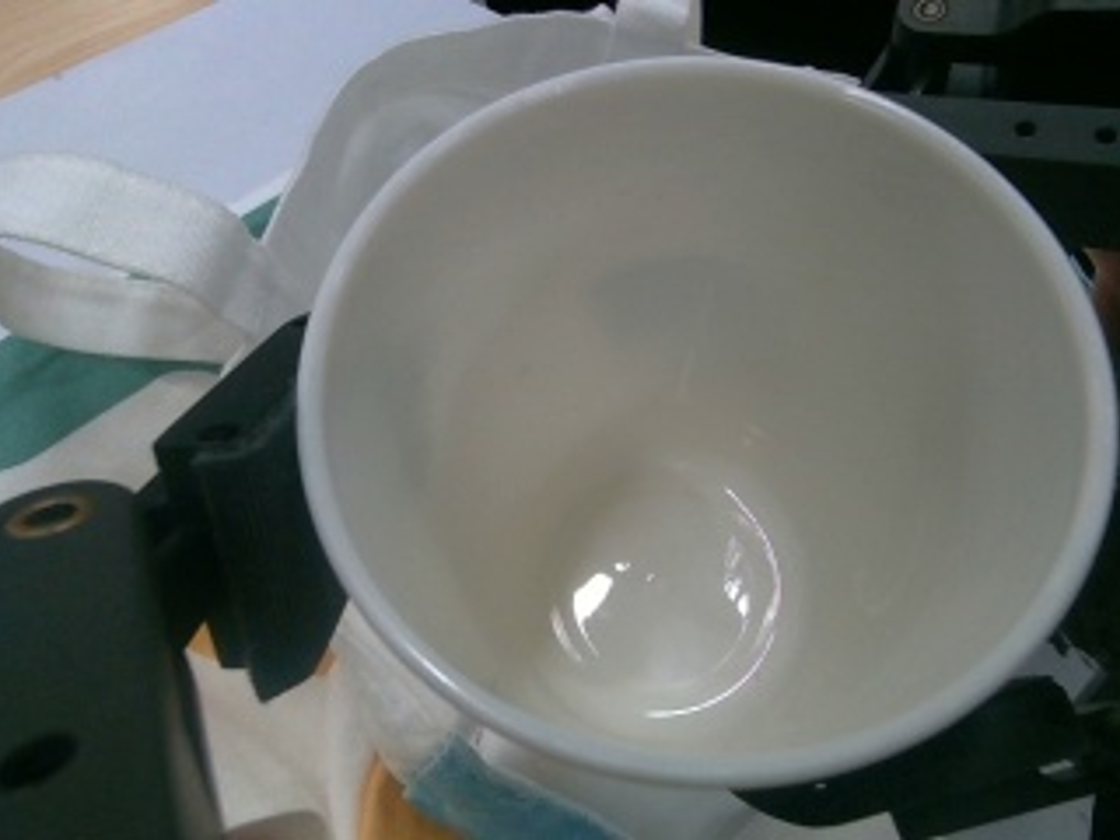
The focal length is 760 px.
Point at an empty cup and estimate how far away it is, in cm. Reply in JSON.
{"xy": [701, 435], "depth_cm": 13.2}
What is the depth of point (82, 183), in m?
0.158
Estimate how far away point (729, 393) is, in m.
0.124
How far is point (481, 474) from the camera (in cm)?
11.0
